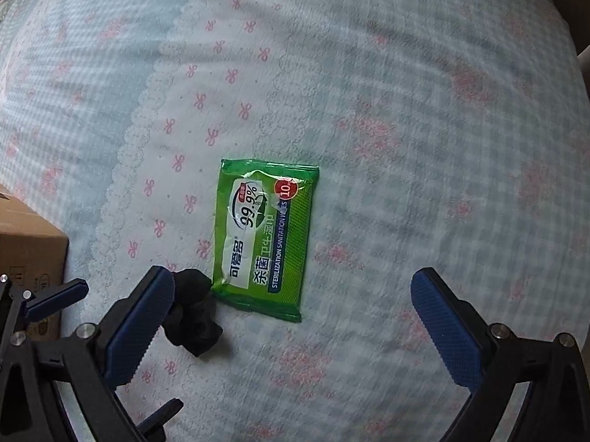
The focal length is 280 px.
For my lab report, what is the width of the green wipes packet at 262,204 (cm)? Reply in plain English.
The physical width of the green wipes packet at 262,204 comes out to 7.0 cm.
